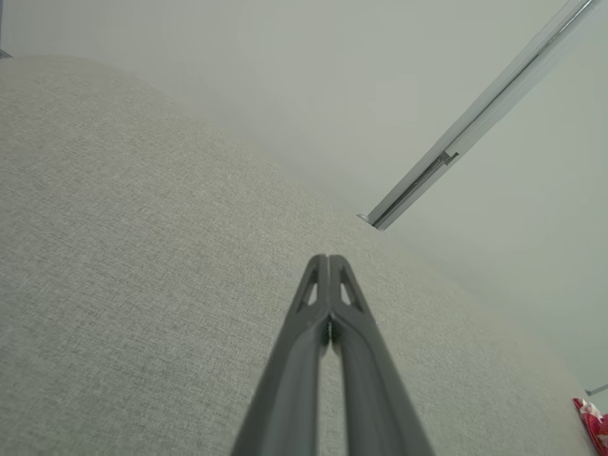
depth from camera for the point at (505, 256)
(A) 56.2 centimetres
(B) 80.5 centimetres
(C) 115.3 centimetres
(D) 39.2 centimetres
(B) 80.5 centimetres
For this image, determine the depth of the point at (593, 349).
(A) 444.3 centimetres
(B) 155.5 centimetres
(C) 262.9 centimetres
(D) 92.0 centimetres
(D) 92.0 centimetres
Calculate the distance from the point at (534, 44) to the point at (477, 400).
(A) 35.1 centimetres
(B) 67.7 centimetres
(B) 67.7 centimetres
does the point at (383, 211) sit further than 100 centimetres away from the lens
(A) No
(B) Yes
(A) No
